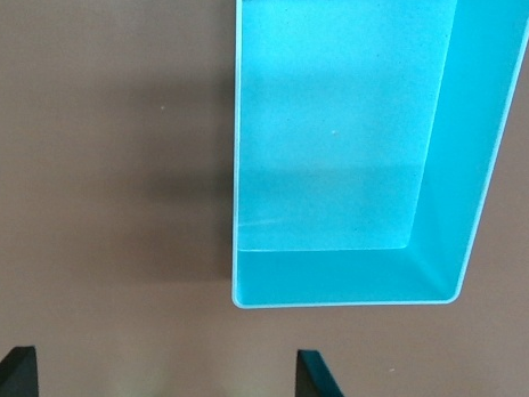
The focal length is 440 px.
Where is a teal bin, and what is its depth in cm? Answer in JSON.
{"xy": [237, 153], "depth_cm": 39.9}
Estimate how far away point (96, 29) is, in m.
0.444
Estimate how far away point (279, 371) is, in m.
0.633
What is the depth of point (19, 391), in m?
0.137
